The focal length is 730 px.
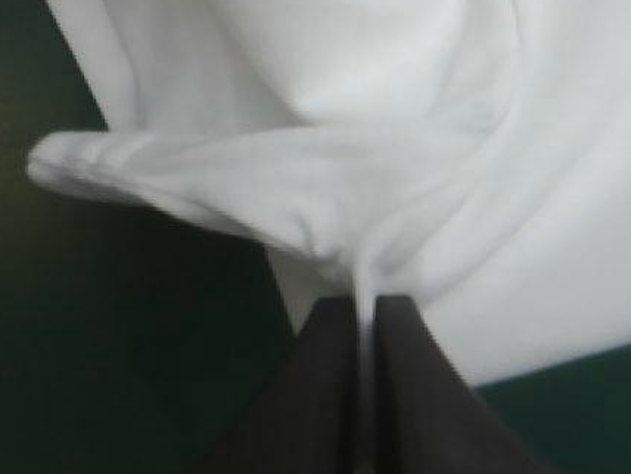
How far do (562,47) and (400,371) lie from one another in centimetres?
9.4

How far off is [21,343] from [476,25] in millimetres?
127

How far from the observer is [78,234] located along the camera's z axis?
0.169 metres

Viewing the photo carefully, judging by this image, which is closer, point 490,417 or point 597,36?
point 490,417

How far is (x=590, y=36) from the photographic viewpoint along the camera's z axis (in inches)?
6.05

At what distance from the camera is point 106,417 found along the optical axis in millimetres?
188

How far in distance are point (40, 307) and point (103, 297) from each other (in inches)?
0.56

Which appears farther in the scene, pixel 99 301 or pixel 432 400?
pixel 99 301

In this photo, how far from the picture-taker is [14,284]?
6.84 inches

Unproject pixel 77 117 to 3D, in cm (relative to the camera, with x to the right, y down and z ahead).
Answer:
(-5.1, -2.6, 15.8)

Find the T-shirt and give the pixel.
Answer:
[384, 135]

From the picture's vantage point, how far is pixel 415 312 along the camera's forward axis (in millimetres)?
111

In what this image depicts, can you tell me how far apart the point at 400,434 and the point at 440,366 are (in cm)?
1.5

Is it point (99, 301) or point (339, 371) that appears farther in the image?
point (99, 301)

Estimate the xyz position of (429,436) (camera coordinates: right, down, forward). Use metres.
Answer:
(0.012, 0.021, 0.079)

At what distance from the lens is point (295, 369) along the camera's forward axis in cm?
9.4

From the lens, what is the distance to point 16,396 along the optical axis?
7.27 inches

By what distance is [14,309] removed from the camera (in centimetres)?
17.6
